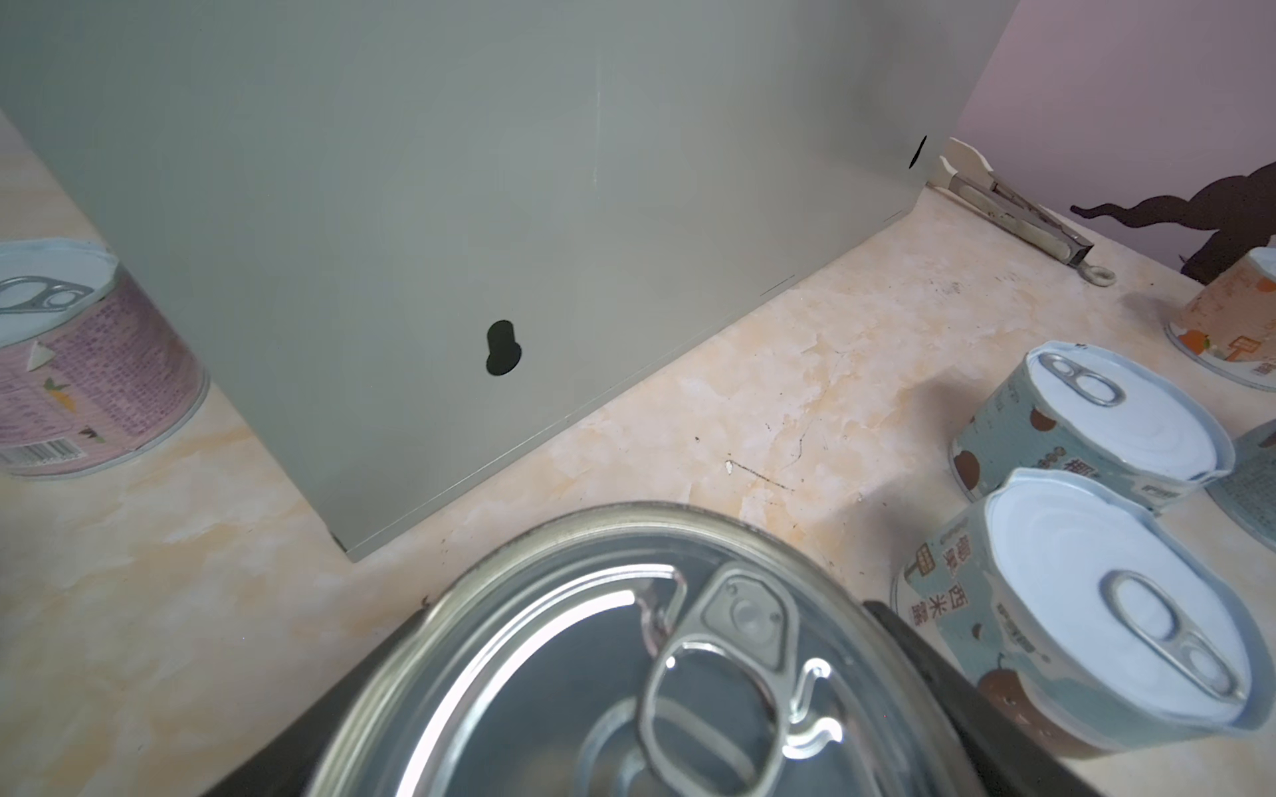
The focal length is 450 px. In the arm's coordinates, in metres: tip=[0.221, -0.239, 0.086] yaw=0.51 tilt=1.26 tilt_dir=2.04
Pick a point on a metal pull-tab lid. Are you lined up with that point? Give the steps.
Metal pull-tab lid: pixel (1070, 372)
Going straight down, the gripper lands at: (615, 723)
Error right in the picture ~ 0.201 m
Error up in the picture ~ 0.115 m
Picture right, in the arm's axes = (cos(yaw), sin(yaw)) = (cos(0.51), sin(0.51)) = (0.873, 0.488)
Picture up, in the arm's axes = (-sin(yaw), cos(yaw)) = (-0.488, 0.873)
Move = error right * picture right + error up * picture up = 0.201 * (0.873, 0.488) + 0.115 * (-0.488, 0.873) = (0.119, 0.198) m
New position = tip + move = (0.221, -0.239) + (0.119, 0.198) = (0.340, -0.041) m
Distance to move = sqrt(0.119**2 + 0.198**2) = 0.231 m
Lined up (within 0.02 m)? 0.231 >= 0.02, so no
